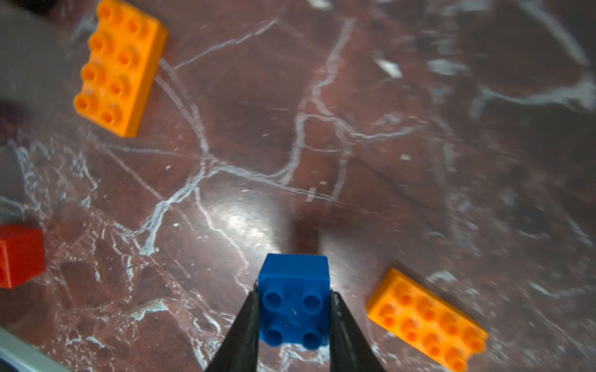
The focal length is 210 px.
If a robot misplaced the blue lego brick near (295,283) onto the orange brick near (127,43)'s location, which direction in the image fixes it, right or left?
Right.
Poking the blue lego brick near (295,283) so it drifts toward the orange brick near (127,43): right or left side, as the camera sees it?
Right.
